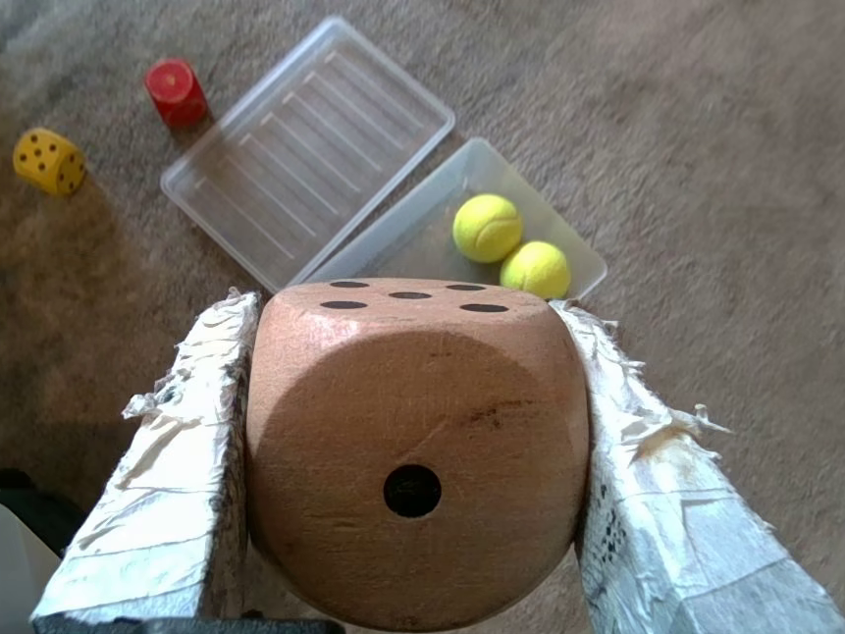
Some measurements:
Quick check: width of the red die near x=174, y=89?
4.9 centimetres
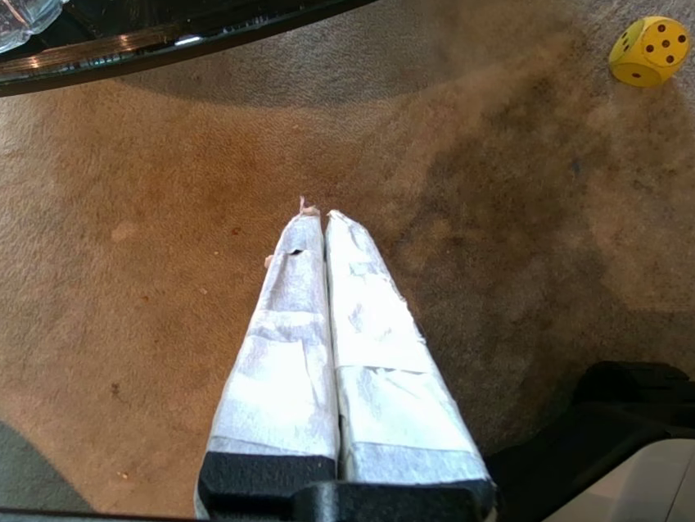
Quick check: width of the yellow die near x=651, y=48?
6.5 centimetres
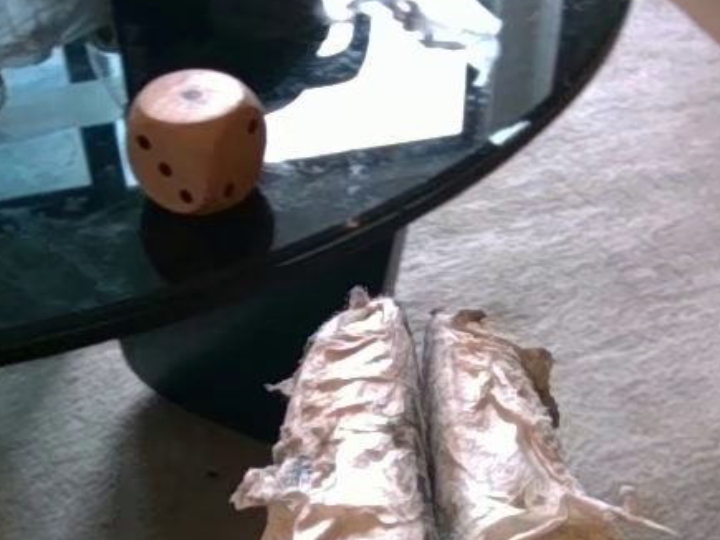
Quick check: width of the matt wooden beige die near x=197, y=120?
6.3 centimetres
